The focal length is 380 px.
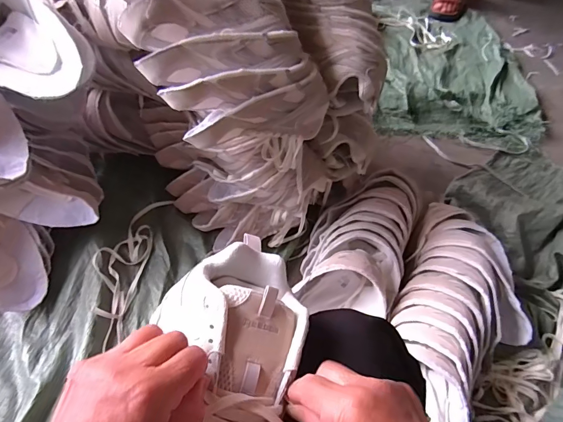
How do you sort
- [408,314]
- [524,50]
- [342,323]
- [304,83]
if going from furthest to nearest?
[524,50]
[408,314]
[304,83]
[342,323]

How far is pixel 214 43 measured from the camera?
1.596ft

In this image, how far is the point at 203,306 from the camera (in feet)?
0.988

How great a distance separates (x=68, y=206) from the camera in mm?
742

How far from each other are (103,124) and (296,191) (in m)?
0.473

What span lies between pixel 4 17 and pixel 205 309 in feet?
2.067

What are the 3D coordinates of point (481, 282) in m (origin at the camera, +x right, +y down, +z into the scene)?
(0.353, 0.125, 0.675)

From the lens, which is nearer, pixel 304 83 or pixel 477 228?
pixel 304 83

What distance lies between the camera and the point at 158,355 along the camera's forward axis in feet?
0.798

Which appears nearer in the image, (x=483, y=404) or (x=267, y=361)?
(x=267, y=361)

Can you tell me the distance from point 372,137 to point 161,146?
17.72 inches

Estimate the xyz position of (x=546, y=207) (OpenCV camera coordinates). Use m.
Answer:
(0.581, -0.008, 0.838)

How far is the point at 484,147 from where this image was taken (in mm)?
1058

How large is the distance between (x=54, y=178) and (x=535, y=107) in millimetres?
1277

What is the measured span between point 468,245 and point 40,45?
788mm

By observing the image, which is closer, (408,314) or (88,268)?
(408,314)

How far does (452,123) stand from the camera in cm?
107.2

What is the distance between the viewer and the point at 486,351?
0.666m

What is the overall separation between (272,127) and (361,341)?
0.348m

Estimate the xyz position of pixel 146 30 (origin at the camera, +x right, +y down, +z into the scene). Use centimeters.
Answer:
(-16.8, -22.5, 47.7)

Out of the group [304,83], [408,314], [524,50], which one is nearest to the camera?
[304,83]

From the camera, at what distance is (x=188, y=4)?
47.7cm

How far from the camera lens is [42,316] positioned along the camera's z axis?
28.22 inches
